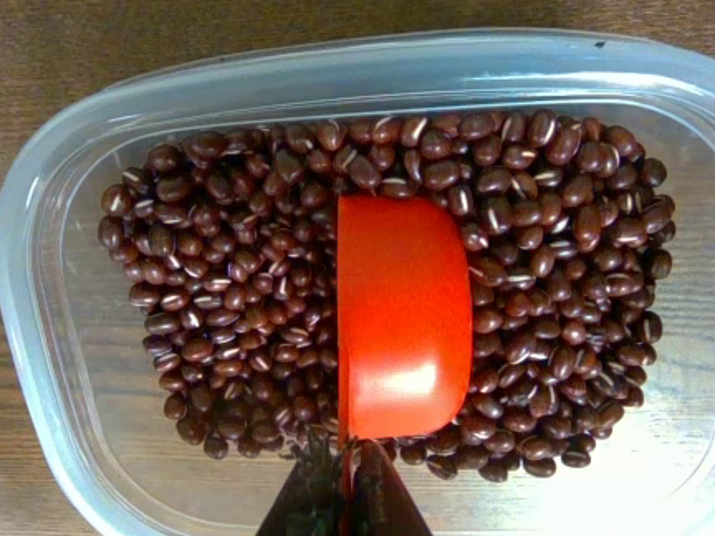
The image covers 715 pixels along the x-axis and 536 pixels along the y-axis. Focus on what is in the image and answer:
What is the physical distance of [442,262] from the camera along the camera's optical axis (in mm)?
110

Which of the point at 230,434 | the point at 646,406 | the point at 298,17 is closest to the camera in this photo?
the point at 230,434

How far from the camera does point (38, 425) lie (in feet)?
0.390

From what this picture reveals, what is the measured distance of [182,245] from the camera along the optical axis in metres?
0.117

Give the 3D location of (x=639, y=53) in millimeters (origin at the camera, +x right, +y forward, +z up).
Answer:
(46, 88, 35)

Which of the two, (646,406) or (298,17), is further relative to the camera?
(646,406)

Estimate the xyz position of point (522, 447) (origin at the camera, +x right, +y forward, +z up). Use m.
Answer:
(0.039, 0.128, -0.043)

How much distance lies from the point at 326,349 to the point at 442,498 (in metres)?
0.112

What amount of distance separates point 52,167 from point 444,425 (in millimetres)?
102

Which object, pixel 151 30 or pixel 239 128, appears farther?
pixel 151 30

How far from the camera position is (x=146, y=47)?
166 mm

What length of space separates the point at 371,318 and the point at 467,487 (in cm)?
12.7

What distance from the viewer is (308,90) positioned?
10.2cm

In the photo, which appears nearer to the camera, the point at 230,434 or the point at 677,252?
the point at 230,434

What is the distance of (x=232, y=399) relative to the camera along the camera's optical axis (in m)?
0.135

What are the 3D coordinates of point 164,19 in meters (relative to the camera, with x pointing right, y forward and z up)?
(-0.059, 0.163, 0.076)

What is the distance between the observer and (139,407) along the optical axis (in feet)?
0.676

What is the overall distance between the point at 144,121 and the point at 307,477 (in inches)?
2.89

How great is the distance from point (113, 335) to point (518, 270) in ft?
0.497

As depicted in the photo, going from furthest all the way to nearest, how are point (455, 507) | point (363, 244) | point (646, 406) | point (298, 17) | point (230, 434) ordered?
point (455, 507) > point (646, 406) > point (298, 17) > point (230, 434) > point (363, 244)

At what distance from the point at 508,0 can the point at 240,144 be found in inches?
3.71

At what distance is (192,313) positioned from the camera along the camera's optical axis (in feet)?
0.412

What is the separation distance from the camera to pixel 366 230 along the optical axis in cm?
10.9
